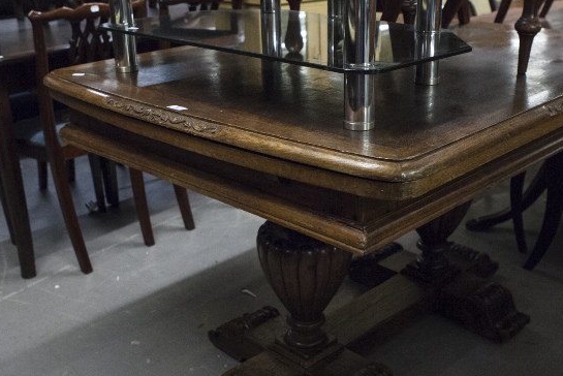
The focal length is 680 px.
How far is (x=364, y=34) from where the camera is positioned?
106 cm

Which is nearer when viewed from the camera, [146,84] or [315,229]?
[315,229]

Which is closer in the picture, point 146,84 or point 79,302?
point 146,84

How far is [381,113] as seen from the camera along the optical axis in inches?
48.2

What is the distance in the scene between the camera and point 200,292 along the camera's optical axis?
219 centimetres

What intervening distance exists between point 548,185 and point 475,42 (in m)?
0.65

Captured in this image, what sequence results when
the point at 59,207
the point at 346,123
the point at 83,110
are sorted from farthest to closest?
the point at 59,207, the point at 83,110, the point at 346,123

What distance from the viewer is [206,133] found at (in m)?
1.15

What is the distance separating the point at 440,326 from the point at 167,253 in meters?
1.02

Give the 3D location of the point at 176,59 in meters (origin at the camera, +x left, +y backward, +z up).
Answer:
(0.26, -1.72, 0.32)

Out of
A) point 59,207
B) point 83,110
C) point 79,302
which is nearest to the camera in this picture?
point 83,110

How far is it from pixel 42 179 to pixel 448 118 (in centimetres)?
231

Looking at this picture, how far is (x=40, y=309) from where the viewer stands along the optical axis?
2.13 m

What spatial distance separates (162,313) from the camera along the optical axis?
2.08 m

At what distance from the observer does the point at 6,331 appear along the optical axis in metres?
2.02

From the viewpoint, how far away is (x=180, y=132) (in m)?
1.20

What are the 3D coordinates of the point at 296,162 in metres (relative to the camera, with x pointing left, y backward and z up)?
(-0.02, -1.05, 0.04)

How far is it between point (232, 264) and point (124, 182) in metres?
1.05

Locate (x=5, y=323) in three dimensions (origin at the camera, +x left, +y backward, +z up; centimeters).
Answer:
(82, -206, -40)

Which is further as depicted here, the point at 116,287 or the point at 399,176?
the point at 116,287

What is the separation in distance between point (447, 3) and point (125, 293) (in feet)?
4.48

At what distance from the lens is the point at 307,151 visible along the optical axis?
3.40ft

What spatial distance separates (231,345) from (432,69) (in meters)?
0.91
